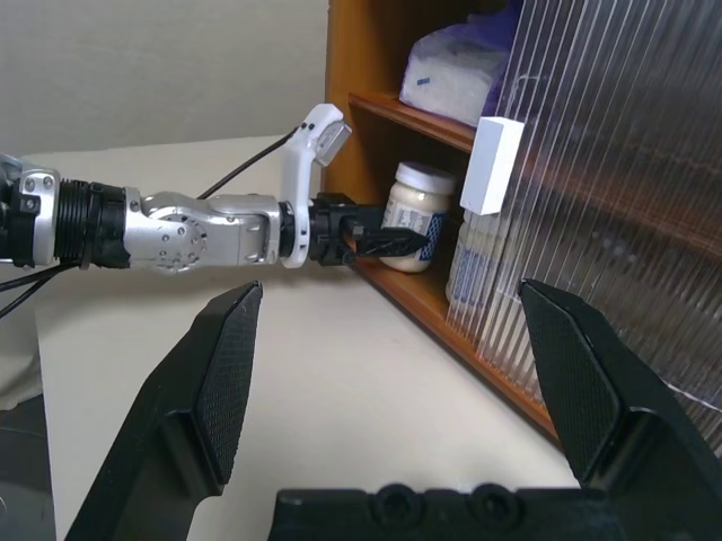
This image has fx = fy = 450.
- distance from camera to the surface at (641, 378) (m): 0.07
- the surface at (504, 209) depth value (m): 0.28
- the surface at (219, 326) compared to the surface at (73, 411), nearer: surface at (219, 326)
- the surface at (213, 491) distance from viewpoint (m): 0.08
- the surface at (566, 96) z-depth (m): 0.23
